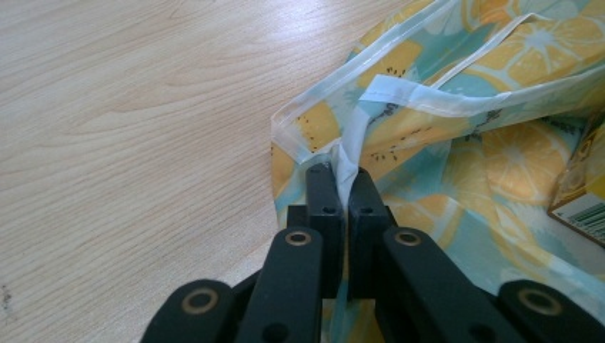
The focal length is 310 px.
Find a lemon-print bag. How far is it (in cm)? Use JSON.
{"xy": [488, 137], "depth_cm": 14.5}
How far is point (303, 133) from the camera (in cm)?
12.8
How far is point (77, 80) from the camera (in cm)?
16.8
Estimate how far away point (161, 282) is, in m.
0.117
